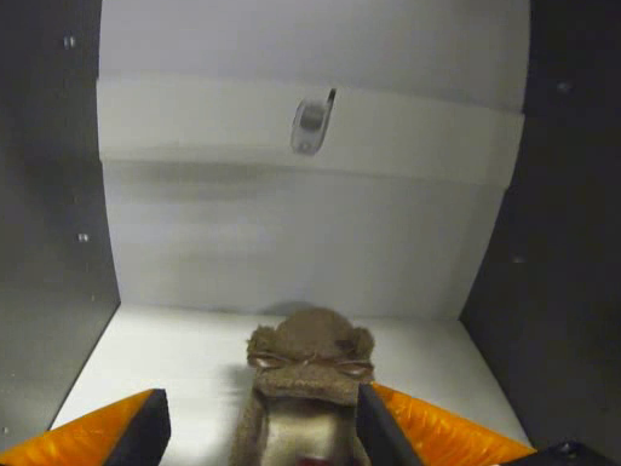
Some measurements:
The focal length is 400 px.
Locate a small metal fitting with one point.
(312, 124)
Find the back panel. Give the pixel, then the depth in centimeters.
(305, 21), 25.1 cm
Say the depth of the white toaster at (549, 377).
No white toaster in view, so I can't say.
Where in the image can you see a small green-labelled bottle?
This photo doesn't show any small green-labelled bottle.
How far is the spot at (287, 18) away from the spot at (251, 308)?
Looks like 28.5 cm.
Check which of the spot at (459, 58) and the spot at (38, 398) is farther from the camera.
The spot at (459, 58).
